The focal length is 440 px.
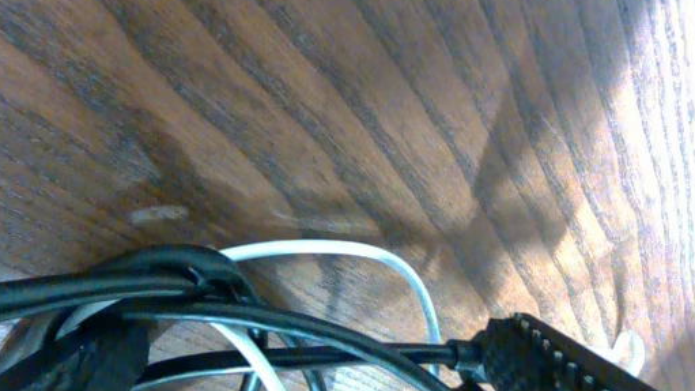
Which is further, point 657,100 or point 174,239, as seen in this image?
point 657,100

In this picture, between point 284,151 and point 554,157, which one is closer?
point 284,151

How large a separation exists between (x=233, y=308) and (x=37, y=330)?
36 millimetres

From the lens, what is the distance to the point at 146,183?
0.259ft

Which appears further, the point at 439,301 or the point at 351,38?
the point at 439,301

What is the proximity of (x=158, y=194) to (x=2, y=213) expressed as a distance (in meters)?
0.026

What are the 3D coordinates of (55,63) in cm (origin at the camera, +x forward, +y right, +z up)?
(6.3, -4.4, 2.0)

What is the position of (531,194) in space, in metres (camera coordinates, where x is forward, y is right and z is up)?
(0.128, 0.051, 0.001)

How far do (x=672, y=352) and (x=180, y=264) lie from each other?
29.0cm

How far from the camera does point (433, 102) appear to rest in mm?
97

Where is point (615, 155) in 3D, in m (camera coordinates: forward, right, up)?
(0.136, 0.079, 0.012)

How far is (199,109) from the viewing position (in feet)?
0.249

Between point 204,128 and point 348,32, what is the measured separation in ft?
0.104

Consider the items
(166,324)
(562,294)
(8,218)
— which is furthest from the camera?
(562,294)

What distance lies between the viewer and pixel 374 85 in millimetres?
88

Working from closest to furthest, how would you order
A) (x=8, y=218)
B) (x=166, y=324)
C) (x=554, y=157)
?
1. (x=8, y=218)
2. (x=166, y=324)
3. (x=554, y=157)

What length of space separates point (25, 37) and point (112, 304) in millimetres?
49

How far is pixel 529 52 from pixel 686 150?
8.8cm

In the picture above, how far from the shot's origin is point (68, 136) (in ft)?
0.226

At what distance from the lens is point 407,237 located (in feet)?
0.383

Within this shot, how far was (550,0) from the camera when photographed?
9.5cm

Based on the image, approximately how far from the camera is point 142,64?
0.223ft

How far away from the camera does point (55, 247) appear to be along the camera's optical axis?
78mm
